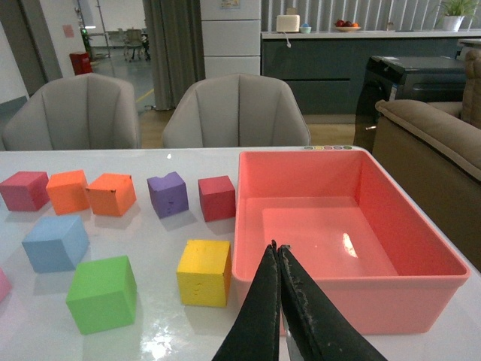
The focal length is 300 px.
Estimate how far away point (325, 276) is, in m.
0.436
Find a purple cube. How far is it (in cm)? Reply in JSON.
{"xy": [167, 191], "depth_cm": 55.0}
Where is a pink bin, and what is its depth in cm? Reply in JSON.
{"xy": [346, 229], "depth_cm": 52.7}
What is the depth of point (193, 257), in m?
0.387
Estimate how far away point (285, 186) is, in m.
0.607
